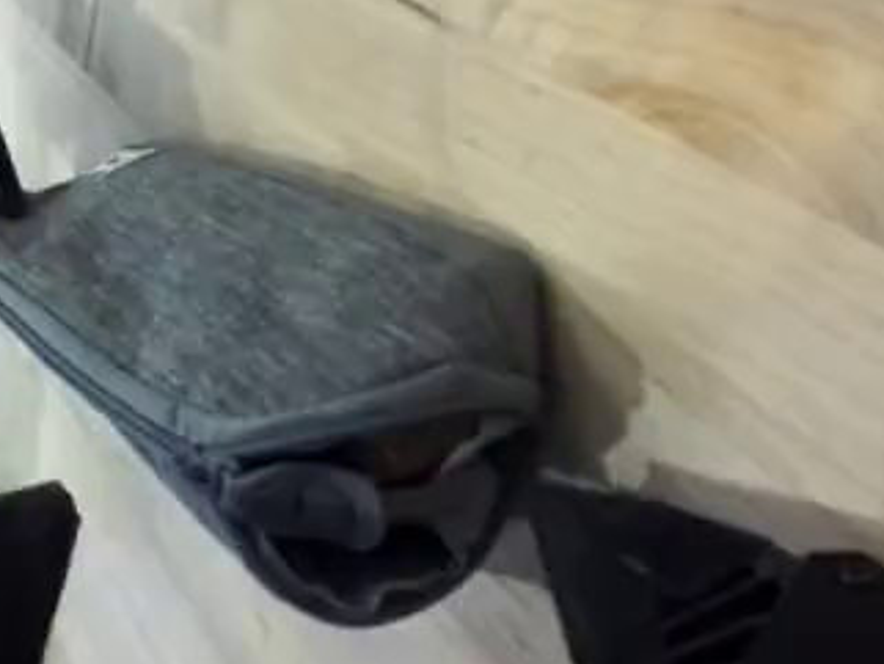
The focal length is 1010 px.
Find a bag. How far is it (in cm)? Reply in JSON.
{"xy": [262, 312], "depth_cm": 22.8}
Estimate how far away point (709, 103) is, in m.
0.198
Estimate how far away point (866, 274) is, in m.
0.175
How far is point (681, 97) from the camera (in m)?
0.203
